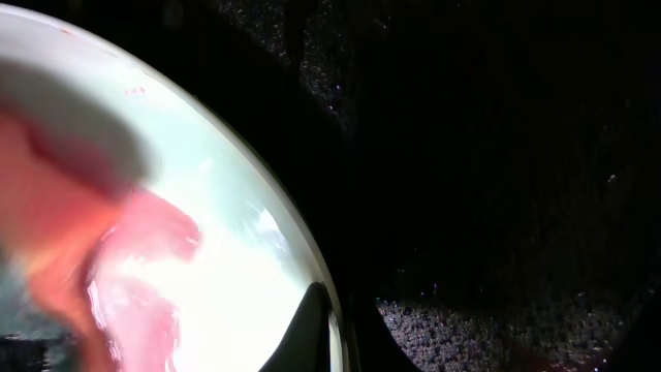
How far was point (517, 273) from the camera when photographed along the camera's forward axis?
88mm

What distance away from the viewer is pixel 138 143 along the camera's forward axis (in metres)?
0.098

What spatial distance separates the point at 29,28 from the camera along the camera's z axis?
0.092 metres

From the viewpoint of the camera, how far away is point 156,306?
0.381 ft

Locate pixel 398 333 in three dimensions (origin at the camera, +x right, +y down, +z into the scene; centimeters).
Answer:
(2.1, 4.5, 10.1)

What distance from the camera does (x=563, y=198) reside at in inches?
3.14

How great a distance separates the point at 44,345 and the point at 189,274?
73mm

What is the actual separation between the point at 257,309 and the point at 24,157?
0.294 feet

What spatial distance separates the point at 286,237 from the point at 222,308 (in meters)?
0.037

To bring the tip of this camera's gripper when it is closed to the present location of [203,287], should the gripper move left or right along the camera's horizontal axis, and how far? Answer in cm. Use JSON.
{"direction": "left", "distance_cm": 4.0}

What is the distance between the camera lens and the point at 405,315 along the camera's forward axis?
99 millimetres

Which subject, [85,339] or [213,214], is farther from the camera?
[85,339]

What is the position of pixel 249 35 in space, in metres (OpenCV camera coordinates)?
(-0.020, -0.037, 0.084)

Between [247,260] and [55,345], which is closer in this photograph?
[247,260]

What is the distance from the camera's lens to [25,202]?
111 millimetres

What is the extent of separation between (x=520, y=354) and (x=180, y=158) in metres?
0.113

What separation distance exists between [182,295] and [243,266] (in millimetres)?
27

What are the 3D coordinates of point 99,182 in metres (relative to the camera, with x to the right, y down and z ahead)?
(-0.072, -0.001, 0.106)

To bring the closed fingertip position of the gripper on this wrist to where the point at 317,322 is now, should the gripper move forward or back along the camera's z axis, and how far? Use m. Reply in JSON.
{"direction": "back", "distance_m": 0.024}

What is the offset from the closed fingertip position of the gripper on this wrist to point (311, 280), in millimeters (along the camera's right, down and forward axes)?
(-5, -7, 4)

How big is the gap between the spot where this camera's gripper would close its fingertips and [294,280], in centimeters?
1.3

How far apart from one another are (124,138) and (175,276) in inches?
1.83

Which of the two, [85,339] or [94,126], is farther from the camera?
[85,339]

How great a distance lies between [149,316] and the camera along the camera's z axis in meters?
0.118

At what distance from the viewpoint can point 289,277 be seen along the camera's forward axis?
10.1 centimetres
